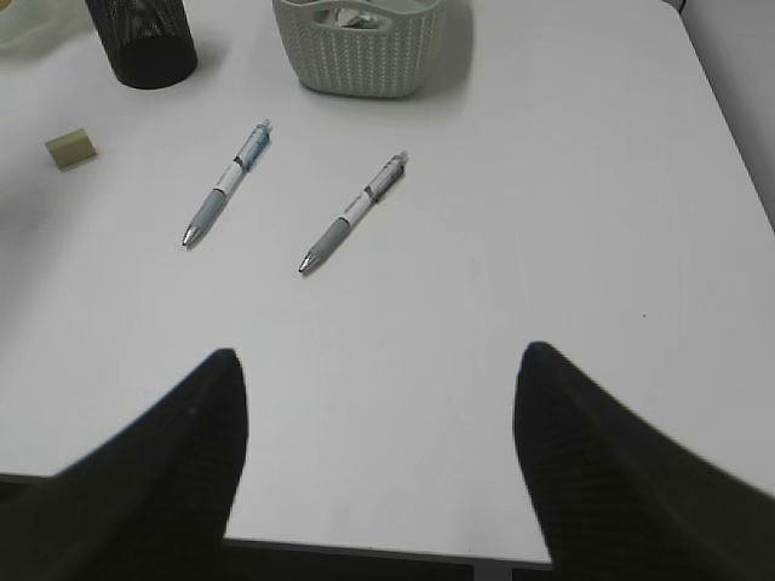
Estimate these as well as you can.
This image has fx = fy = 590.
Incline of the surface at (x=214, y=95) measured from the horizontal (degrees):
0
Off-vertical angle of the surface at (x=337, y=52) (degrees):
6
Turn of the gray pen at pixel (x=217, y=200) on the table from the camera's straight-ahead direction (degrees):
18
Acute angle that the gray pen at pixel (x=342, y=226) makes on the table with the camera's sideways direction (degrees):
57
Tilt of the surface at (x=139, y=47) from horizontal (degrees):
89
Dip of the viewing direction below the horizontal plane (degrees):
55
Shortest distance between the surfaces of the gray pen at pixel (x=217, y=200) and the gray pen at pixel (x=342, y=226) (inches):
3.1
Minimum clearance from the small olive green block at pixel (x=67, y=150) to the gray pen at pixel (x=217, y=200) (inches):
4.5
